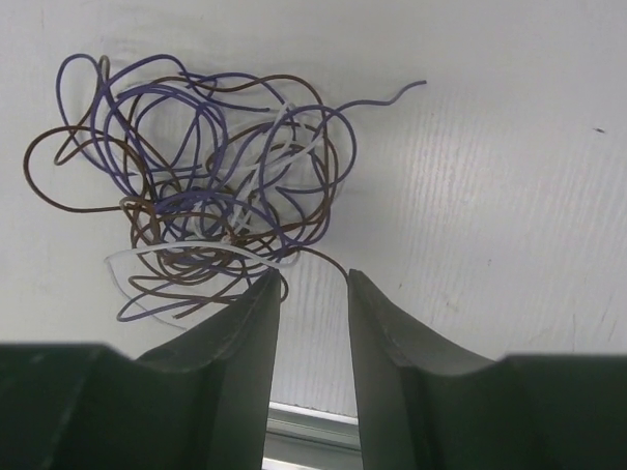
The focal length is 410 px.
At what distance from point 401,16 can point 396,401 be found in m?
0.193

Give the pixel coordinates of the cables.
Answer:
(204, 189)

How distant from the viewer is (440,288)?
22.6 cm

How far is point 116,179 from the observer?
0.229m

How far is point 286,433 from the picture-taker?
0.840 feet

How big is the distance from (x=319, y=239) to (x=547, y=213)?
121 mm

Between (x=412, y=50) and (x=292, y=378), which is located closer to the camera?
(x=412, y=50)

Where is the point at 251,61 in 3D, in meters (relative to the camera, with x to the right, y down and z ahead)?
(-0.033, -0.092, 0.212)

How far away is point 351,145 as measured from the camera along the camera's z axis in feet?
0.706

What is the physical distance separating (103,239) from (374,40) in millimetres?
190

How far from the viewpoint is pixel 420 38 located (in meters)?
0.202

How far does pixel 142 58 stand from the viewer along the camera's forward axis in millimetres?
218

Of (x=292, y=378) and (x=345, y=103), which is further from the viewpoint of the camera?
(x=292, y=378)

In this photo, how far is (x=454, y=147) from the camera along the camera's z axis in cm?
21.0

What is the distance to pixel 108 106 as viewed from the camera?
224 mm

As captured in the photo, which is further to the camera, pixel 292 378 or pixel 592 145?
pixel 292 378

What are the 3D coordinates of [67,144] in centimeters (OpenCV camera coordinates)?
(-14.1, -5.2, 23.1)

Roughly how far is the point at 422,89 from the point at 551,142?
7.2 cm
